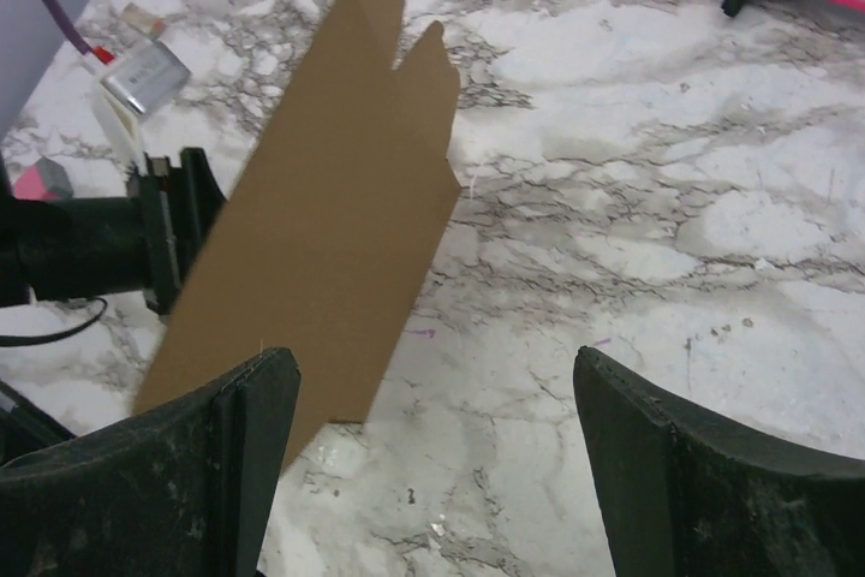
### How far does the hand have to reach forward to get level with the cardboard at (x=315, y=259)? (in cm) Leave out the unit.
8.9

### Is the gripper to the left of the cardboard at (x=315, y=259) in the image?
No

